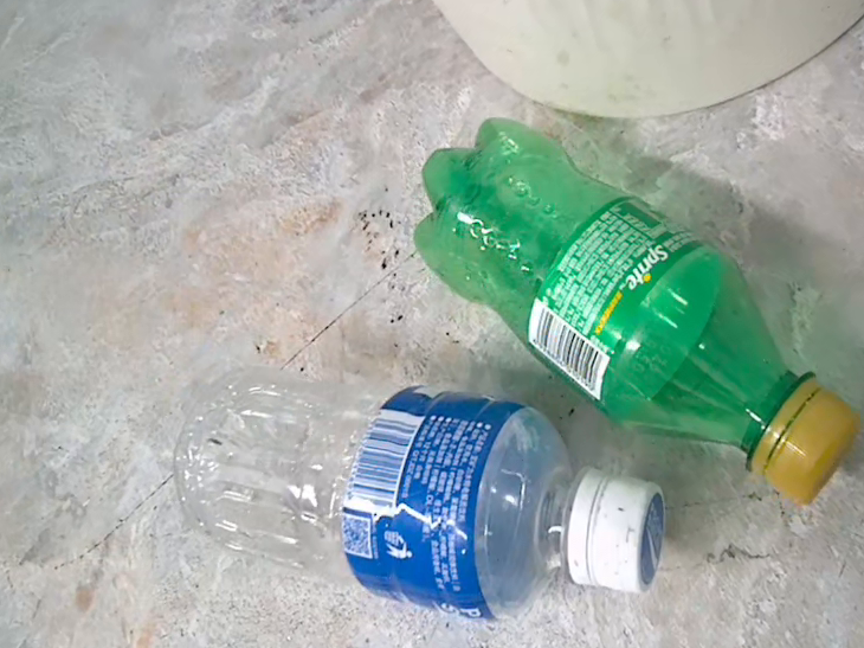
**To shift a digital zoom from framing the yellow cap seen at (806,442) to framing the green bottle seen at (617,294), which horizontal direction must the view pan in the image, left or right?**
left

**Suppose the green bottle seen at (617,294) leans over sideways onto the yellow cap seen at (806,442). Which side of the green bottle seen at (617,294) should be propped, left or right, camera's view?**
right

